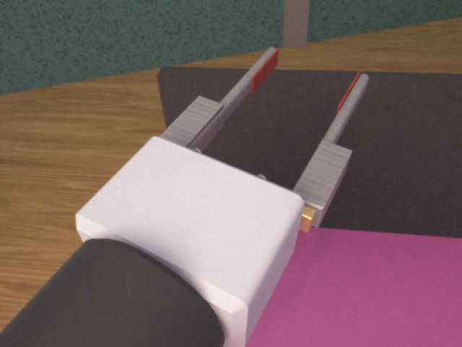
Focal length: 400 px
**Question:** What's the camera depth reading for pixel (211, 215)?
A: 6 inches
B: 11 inches
**Answer:** A: 6 inches

**Question:** Looking at this photo, what's the depth of pixel (137, 256)?
A: 24 inches
B: 2 inches
C: 11 inches
D: 5 inches
**Answer:** D: 5 inches

**Question:** Pixel (279, 7) is how far from the camera?
A: 45 inches
B: 87 inches
**Answer:** B: 87 inches

**Question:** Which would the camera see as farther away: pixel (30, 80) or pixel (396, 329)?
A: pixel (30, 80)
B: pixel (396, 329)
**Answer:** A: pixel (30, 80)

**Question:** Need the farther of pixel (351, 9) and pixel (221, 142) from the camera.
A: pixel (351, 9)
B: pixel (221, 142)
**Answer:** A: pixel (351, 9)

